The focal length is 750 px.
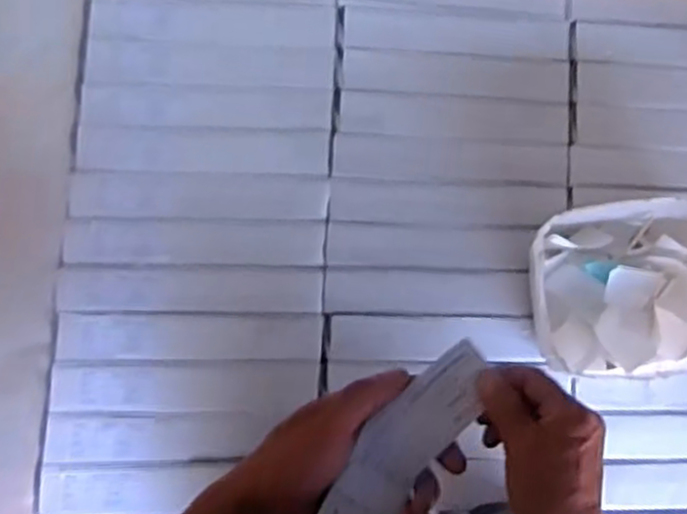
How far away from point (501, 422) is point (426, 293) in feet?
1.675

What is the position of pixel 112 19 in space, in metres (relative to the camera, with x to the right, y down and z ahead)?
(-0.299, -0.323, 1.104)

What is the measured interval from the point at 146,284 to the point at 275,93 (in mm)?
294

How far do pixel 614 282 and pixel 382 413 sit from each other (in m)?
0.462

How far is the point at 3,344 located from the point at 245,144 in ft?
1.172

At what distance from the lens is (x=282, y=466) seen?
0.477 meters

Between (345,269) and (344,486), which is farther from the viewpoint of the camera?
(345,269)

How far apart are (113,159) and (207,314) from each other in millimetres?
231

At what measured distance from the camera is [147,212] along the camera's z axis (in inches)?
40.71

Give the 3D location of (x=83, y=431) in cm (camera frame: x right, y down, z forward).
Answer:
(-29.5, 20.6, 98.9)

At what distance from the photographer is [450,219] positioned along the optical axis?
99.8 cm

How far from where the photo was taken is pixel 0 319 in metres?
0.882

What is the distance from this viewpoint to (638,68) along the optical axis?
996 mm

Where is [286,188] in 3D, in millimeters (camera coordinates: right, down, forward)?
(-66, -90, 1019)

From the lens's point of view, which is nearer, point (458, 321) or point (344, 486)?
point (344, 486)

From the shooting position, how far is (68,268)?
1008mm

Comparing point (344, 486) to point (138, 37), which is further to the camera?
point (138, 37)

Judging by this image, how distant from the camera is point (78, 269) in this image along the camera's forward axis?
39.74 inches

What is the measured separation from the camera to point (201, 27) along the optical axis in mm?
1034

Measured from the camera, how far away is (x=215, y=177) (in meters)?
1.029

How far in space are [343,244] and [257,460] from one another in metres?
0.548
